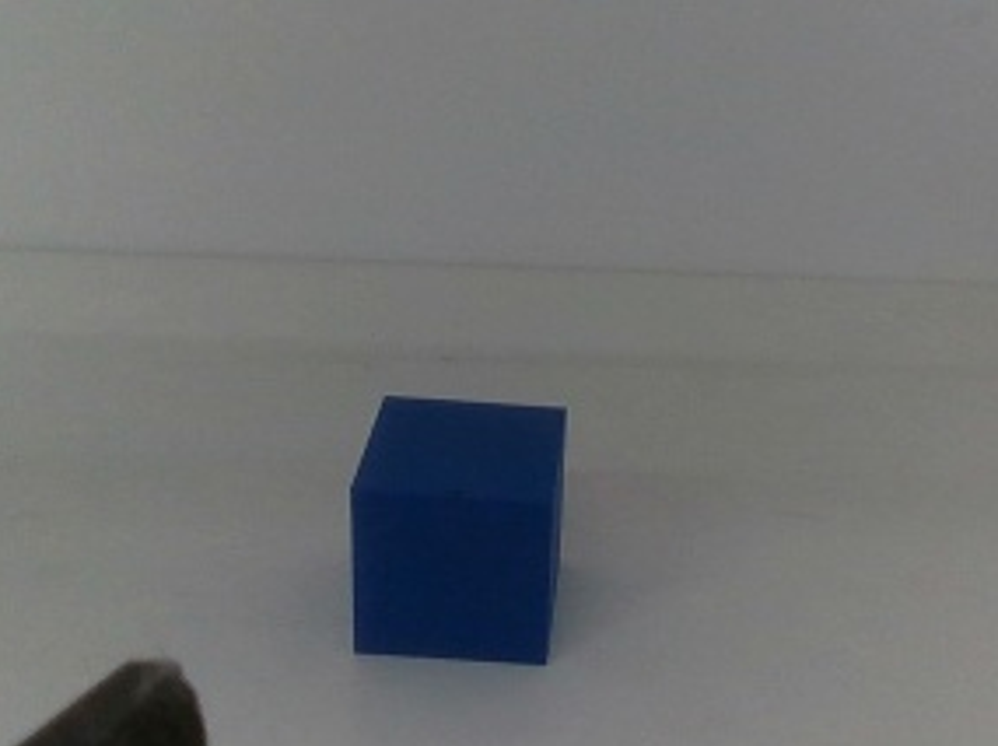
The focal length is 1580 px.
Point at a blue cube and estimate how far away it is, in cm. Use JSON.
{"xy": [460, 474], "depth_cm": 40.3}
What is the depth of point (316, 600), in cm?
43.5
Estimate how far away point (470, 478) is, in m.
0.402
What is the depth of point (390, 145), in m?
0.644
